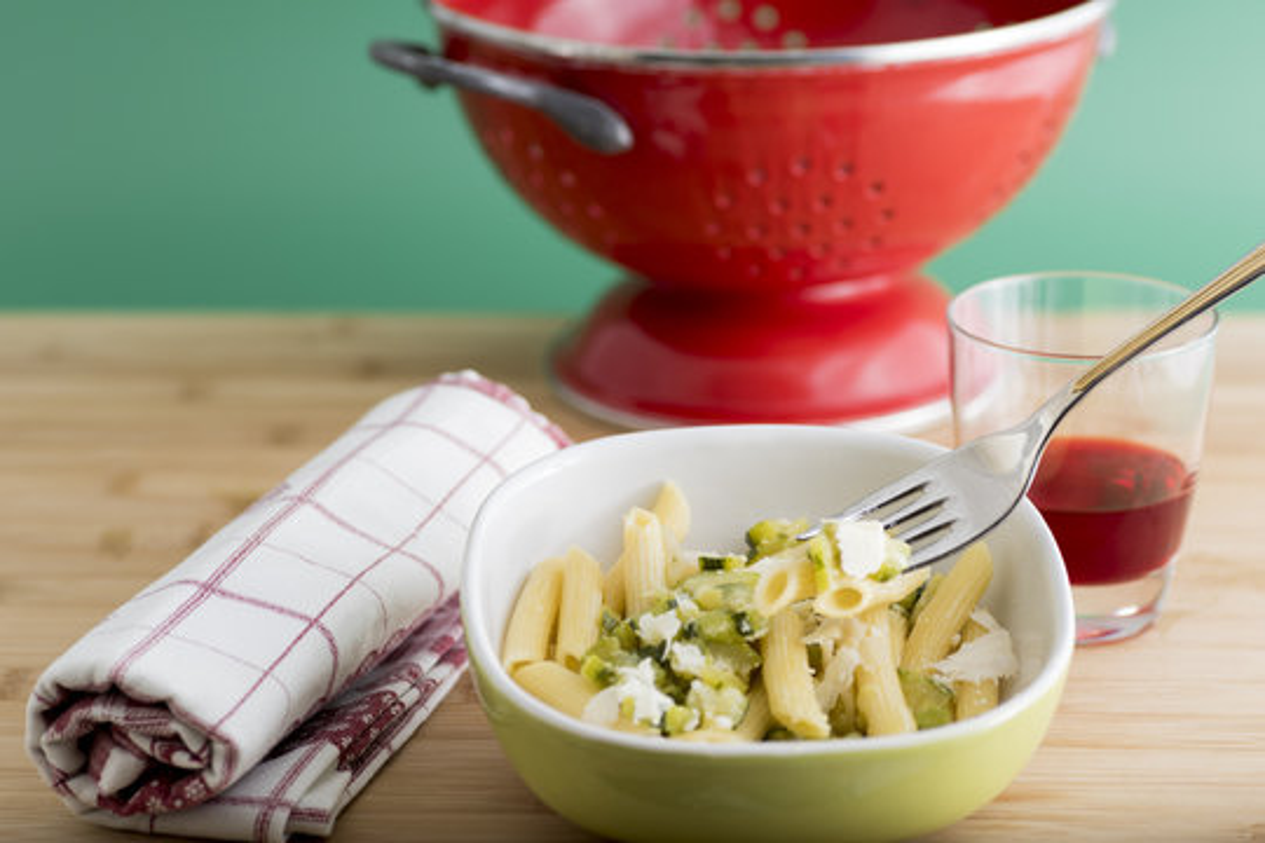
With the gripper opened to 200 mm, will the drinking glass fit between the fingers? Yes or no? Yes.
If you measured the colander pedestal base with a tape, what would you get along its longest side? In mm, please. Digits only. 134
The colander handle at pixel (514, 90) — how long is it? In mm, please. Digits only. 84
how long the drinking glass is? In mm, please. Digits only. 98
What distance separates the colander handle at pixel (514, 90) from the fork tine at pixel (889, 499)? In mm, please. Digits only. 200
